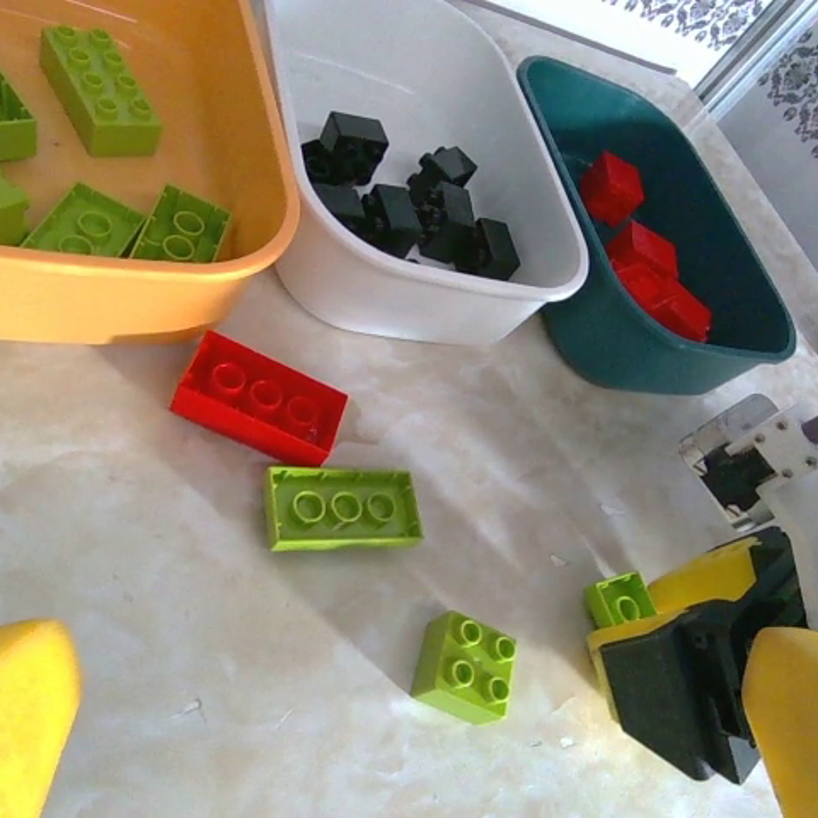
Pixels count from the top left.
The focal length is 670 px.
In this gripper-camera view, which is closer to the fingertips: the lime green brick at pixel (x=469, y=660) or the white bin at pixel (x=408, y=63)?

the lime green brick

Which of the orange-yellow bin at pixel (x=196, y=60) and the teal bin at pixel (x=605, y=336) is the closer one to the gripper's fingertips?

the teal bin

